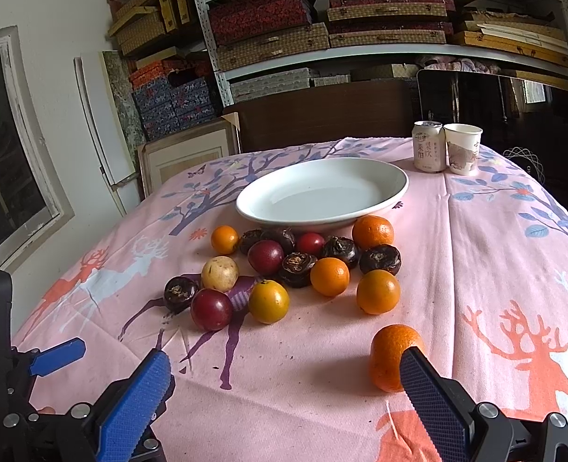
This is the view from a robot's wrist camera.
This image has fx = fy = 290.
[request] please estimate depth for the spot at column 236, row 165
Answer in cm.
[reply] Roughly 73.1 cm
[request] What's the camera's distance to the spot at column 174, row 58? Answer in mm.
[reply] Roughly 1456 mm
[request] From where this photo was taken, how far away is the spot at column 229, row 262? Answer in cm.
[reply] Roughly 30.9 cm
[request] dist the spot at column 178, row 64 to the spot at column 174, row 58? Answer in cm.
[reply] Roughly 5.5 cm
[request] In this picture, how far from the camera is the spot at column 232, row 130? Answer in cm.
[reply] Roughly 133.5 cm
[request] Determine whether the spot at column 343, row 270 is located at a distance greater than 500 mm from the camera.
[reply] No
